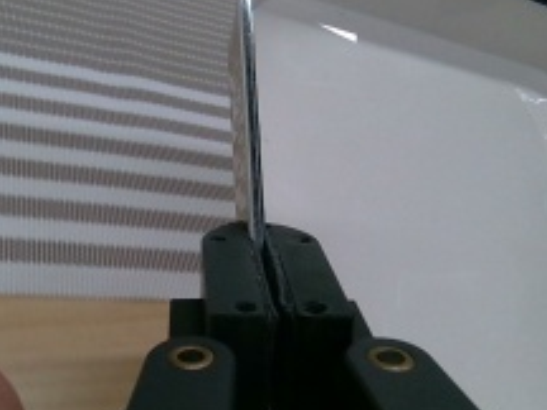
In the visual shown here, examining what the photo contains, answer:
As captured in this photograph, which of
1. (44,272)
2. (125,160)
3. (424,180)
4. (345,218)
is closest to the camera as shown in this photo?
(345,218)

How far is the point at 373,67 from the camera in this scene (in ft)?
0.60

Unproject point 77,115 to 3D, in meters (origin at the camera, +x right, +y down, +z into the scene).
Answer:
(-0.099, -0.045, 0.268)

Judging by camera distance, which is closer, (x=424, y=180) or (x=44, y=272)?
(x=424, y=180)

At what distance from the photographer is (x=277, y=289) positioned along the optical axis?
86 millimetres

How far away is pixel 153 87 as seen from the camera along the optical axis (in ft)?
1.03

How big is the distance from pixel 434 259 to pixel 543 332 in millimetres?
40

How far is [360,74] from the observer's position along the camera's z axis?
179 millimetres

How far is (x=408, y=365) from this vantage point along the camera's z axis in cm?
7.1

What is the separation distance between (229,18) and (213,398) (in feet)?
1.32

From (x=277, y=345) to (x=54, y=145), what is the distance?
0.656 ft

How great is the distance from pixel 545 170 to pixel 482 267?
51 millimetres

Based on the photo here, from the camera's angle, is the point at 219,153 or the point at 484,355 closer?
the point at 484,355

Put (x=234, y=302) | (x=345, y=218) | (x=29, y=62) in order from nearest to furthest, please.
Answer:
1. (x=234, y=302)
2. (x=345, y=218)
3. (x=29, y=62)

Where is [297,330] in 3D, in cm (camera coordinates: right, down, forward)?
(0.3, 1.8, 7.7)

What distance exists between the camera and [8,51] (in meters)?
0.28

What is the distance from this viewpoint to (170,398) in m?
0.06

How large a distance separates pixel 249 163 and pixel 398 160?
7.8 cm

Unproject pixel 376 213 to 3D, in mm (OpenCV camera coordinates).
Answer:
(28, 3, 155)

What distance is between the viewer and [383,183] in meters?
0.16

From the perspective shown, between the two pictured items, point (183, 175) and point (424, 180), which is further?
point (183, 175)

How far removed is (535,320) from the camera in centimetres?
16.6

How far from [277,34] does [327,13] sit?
0.02 metres
